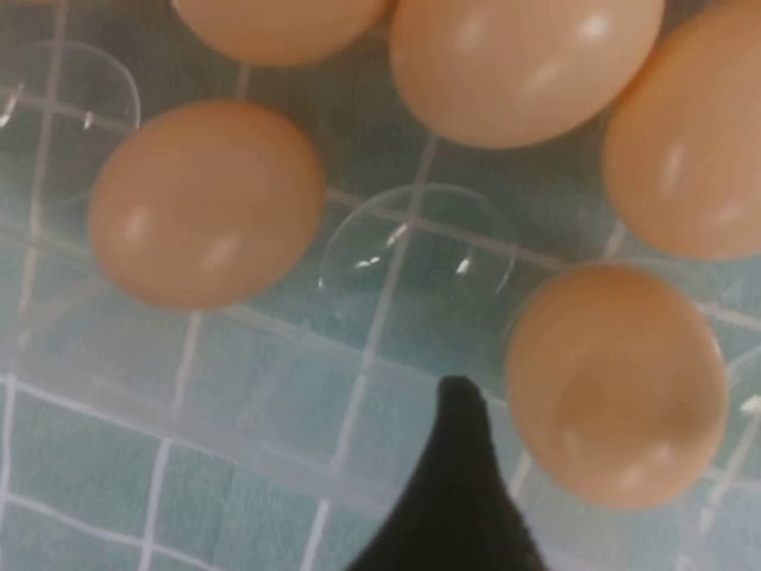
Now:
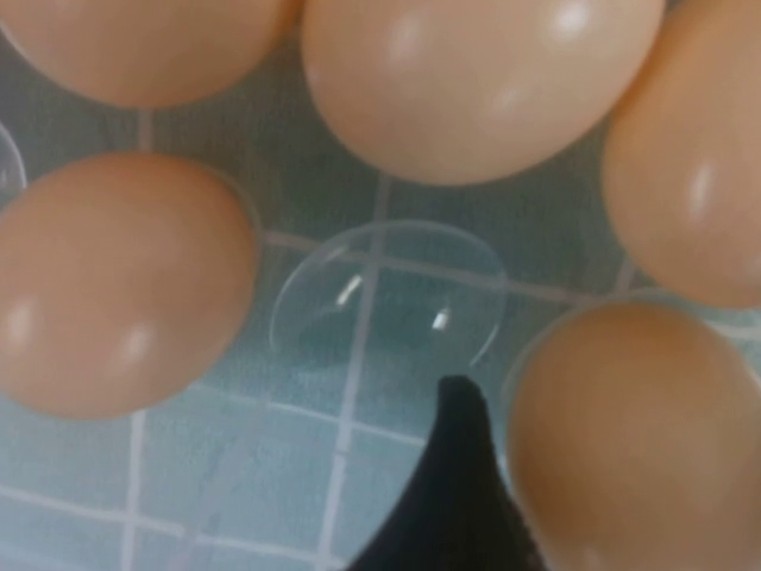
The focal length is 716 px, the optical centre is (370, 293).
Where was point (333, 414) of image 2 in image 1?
[359, 348]
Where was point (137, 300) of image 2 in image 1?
[234, 213]
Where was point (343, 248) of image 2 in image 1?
[386, 204]
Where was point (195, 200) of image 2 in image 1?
[284, 145]
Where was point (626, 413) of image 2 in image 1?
[601, 335]
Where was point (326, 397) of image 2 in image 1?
[355, 333]
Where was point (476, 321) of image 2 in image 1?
[487, 278]
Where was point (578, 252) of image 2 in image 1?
[575, 228]
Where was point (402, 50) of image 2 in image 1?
[468, 39]
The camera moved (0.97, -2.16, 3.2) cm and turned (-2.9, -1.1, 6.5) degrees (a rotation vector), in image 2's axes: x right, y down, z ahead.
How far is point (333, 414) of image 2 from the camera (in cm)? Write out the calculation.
Same point in image 1: (359, 348)
Lens distortion: small
With the camera's turn undone = (359, 348) rotated by (2.9, 1.1, -6.5) degrees = (377, 312)
Disparity in y = 312 − 414 = -102 px
Pixels from centre = 312 − 293 = 19 px
Depth = (focal length × move down − pixels from centre × move ahead) ÷ disparity = (716 × (-2.16) − 19 × 3.2) ÷ (-102) = (-1546.56 − 60.8) ÷ (-102) = -1607.36 ÷ (-102) = 15.8 cm
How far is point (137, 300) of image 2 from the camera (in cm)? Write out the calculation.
Same point in image 1: (234, 213)
Lens distortion: small
With the camera's turn undone = (234, 213) rotated by (2.9, 1.1, -6.5) degrees = (237, 192)
Disparity in y = 192 − 300 = -108 px
Pixels from centre = 192 − 293 = -101 px
Depth = (focal length × move down − pixels from centre × move ahead) ÷ disparity = (716 × (-2.16) − (-101) × 3.2) ÷ (-108) = (-1546.56 − (-323.2)) ÷ (-108) = -1223.36 ÷ (-108) = 11.3 cm
